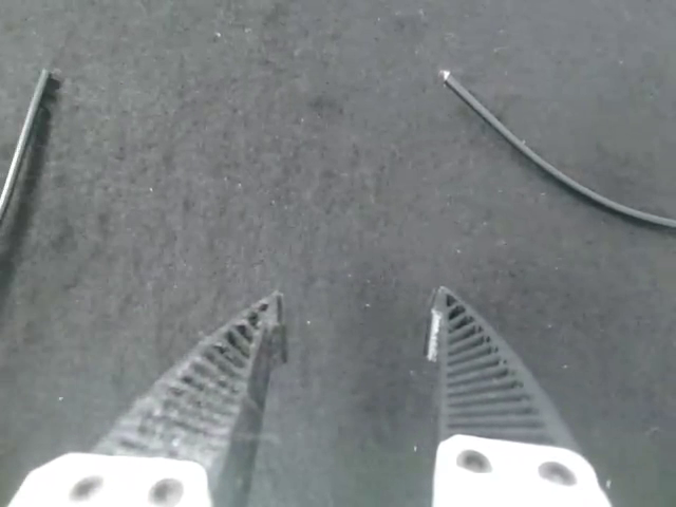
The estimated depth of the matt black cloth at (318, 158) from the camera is 7.0 inches.
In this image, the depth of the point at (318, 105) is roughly 7.2 inches.
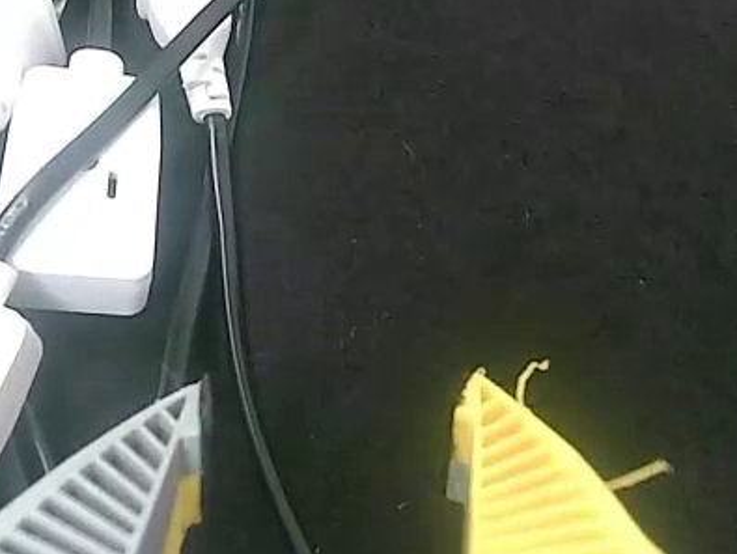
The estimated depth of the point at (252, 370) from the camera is 7.1 inches.
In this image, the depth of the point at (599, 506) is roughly 3.9 inches.
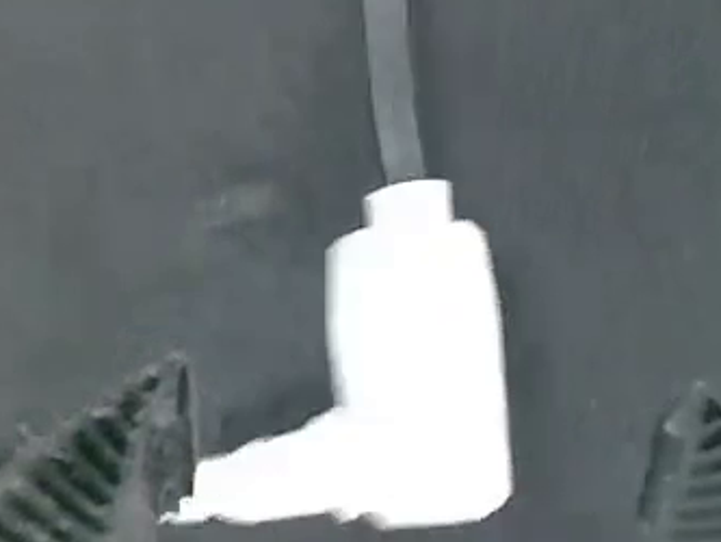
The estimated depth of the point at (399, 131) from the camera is 7.2 inches.
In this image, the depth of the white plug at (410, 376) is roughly 7.0 inches.
